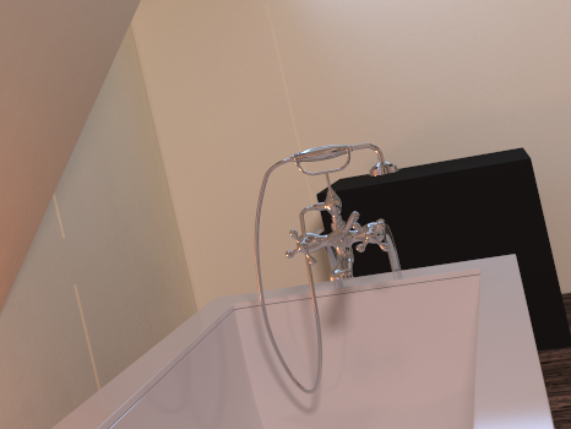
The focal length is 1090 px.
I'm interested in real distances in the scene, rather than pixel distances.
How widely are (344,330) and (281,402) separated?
24cm

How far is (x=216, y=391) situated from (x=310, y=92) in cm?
332

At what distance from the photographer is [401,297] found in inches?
107

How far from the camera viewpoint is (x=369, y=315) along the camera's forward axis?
2.74 m

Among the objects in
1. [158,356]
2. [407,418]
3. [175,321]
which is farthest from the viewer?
[175,321]

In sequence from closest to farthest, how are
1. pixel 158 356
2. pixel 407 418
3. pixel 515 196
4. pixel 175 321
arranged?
pixel 158 356, pixel 407 418, pixel 515 196, pixel 175 321

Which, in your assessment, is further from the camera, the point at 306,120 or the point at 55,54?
the point at 306,120

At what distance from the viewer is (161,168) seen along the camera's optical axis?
575cm

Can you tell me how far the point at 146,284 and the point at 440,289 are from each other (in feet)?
8.74

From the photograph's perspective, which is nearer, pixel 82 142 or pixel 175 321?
pixel 82 142

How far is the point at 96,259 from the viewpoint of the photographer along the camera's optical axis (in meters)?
4.58

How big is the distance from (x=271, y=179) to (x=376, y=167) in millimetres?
3201

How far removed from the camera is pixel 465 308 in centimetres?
269

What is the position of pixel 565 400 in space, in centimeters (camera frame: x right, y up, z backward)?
(93, -62, -378)

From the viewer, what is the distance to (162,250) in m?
5.49

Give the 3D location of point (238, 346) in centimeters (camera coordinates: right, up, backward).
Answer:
(-12, -33, -276)

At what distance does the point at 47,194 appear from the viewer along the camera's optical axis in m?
3.31

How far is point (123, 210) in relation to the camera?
198 inches

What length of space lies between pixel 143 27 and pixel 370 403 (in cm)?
349

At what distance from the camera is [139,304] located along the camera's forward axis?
500cm

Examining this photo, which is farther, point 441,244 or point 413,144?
point 413,144

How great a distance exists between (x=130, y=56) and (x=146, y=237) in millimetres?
1003

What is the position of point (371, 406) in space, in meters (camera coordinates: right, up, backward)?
(0.21, -0.47, -2.71)
